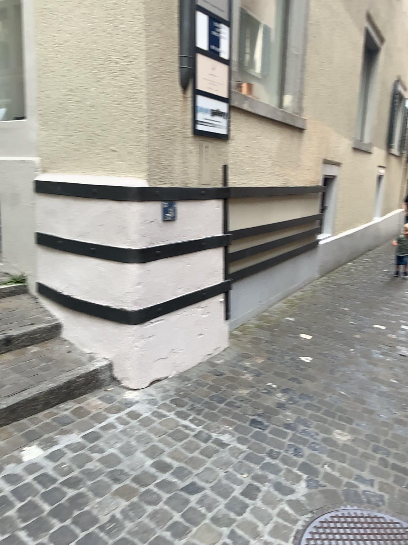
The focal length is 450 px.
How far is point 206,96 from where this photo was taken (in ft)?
9.82

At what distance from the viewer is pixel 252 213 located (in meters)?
4.22

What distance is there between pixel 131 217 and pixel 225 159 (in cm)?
117

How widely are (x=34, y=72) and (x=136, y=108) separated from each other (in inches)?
40.1

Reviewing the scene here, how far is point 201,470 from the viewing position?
208 cm

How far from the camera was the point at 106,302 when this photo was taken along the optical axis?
2699 mm

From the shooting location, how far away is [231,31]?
10.5ft

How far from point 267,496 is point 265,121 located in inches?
129

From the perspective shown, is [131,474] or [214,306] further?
[214,306]

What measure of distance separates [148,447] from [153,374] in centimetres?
65

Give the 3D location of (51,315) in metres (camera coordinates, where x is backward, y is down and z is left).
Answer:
(-3.01, 0.32, 1.02)

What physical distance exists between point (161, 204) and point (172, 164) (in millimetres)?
275

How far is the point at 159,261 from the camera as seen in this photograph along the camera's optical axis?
9.04ft

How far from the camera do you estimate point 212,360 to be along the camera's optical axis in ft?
10.8

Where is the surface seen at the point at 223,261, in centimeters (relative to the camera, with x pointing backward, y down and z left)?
(-338, -3, -15)

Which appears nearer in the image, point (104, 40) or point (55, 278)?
point (104, 40)

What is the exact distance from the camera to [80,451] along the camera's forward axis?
209 centimetres

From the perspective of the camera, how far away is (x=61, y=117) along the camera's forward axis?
296cm

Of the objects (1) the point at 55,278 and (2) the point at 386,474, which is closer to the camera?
(2) the point at 386,474

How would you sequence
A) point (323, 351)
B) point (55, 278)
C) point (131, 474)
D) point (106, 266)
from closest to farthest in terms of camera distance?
point (131, 474)
point (106, 266)
point (55, 278)
point (323, 351)

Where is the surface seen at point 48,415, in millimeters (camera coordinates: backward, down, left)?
(-2326, 765, 796)

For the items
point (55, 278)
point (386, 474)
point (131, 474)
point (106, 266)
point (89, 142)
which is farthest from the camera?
point (55, 278)

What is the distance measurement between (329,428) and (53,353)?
5.50 feet
